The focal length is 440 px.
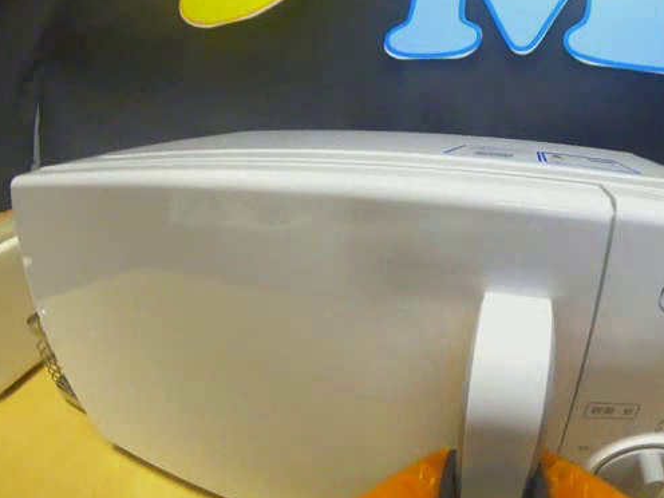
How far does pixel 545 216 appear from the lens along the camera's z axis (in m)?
0.099

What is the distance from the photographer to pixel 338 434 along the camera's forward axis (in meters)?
0.155

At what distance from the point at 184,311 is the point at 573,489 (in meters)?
0.148

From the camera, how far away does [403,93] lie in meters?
0.469

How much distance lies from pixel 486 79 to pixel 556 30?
0.099 metres

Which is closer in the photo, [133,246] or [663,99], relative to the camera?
[133,246]

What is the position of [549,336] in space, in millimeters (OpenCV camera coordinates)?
(52, 25, 95)

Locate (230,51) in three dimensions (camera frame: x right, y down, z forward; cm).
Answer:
(-17.0, -31.2, 55.9)

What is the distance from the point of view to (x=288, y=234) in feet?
0.425

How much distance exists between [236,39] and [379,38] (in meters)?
0.221

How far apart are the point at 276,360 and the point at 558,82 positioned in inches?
16.23

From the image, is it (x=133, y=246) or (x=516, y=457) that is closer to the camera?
(x=516, y=457)

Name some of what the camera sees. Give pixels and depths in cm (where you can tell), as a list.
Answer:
- wooden counter (42, 491)
- round knob (647, 461): 10.2 cm
- microwave (378, 317): 12.7 cm
- door (296, 358): 14.7 cm

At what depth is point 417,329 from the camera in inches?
4.86

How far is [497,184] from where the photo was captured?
107mm

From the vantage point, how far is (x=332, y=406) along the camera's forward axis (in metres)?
0.150

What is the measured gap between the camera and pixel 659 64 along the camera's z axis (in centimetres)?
31.8

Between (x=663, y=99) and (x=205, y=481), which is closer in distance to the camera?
(x=205, y=481)
